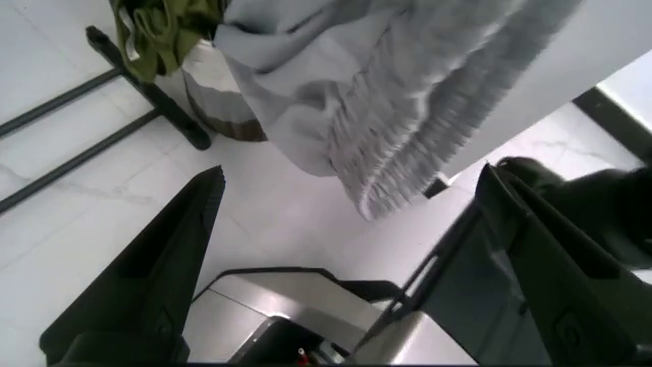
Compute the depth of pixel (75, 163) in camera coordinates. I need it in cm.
~69.4 centimetres.
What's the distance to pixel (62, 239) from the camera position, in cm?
~64.4 centimetres.
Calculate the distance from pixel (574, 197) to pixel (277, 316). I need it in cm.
~37.1 centimetres.
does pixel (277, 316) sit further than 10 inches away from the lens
Yes.
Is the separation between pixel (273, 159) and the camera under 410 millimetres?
No.
